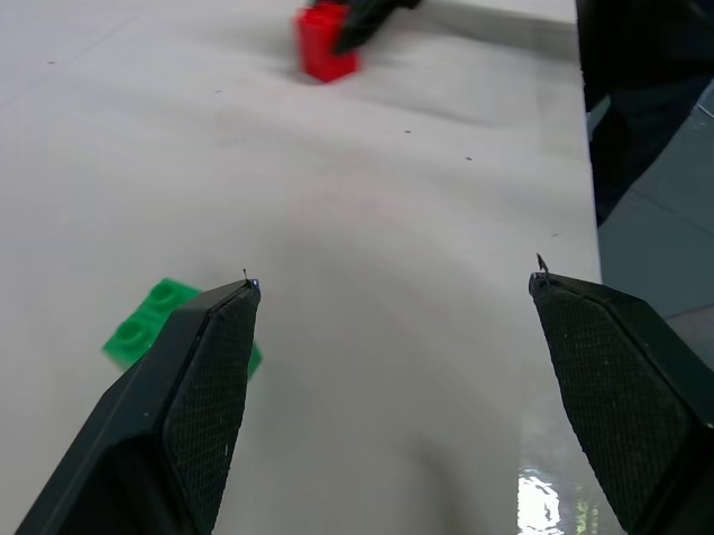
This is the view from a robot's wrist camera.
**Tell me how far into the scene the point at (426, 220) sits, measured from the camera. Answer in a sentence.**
From the lens, the point at (426, 220) is about 22.5 centimeters away.

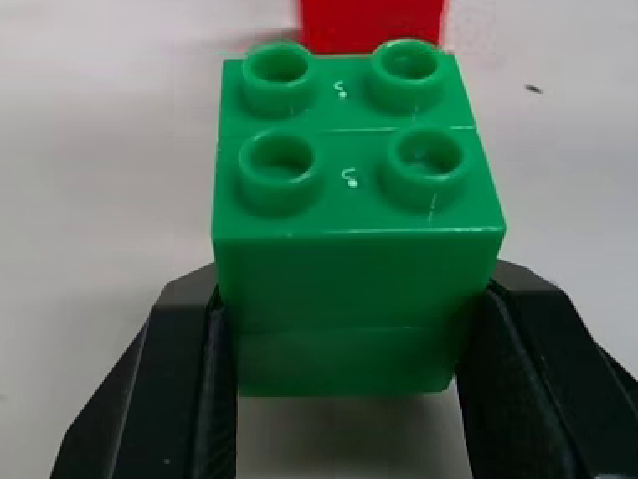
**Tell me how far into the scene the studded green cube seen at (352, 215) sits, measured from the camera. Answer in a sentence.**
From the lens, the studded green cube seen at (352, 215) is about 7.6 centimeters away.

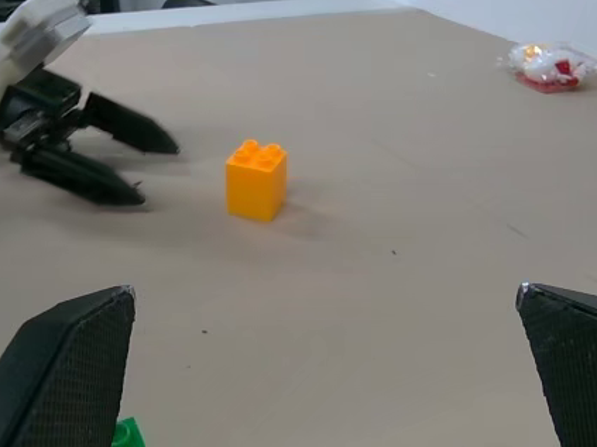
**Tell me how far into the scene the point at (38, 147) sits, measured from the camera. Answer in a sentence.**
From the lens, the point at (38, 147) is about 33.5 centimeters away.

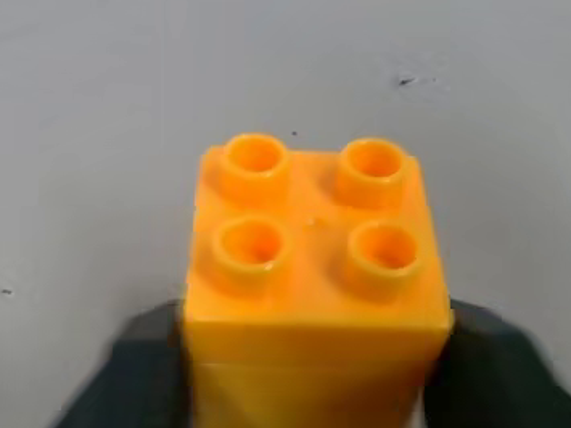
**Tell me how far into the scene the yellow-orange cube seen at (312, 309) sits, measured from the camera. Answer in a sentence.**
From the lens, the yellow-orange cube seen at (312, 309) is about 7.7 centimeters away.

